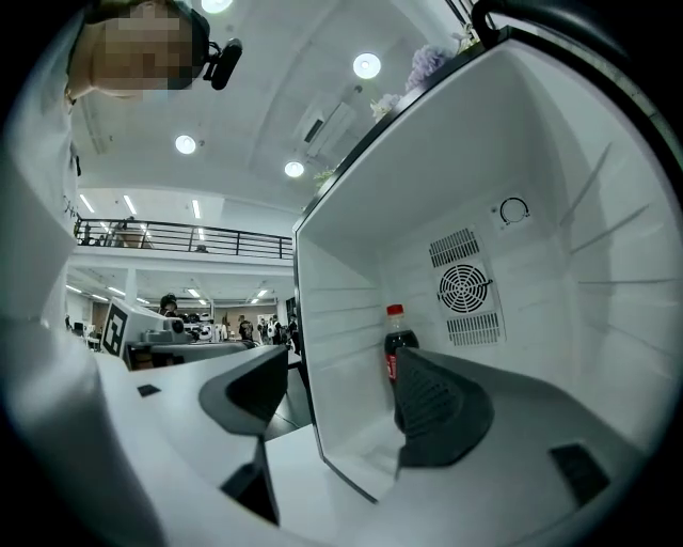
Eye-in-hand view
From this vantage point, how far off is pixel column 272, row 259, in m?
=> 4.123
I'm trying to tell which is farther from the camera, pixel column 411, row 379 or pixel column 359, row 136.
=> pixel column 359, row 136
Pixel column 267, row 166 or pixel column 439, row 348: which one is nearer the camera?
=> pixel column 439, row 348
Give me the range from the camera to pixel column 403, row 151. Use m.
=> 0.142
what is distance of pixel column 352, row 284 to the camera
Use m.
=> 0.335
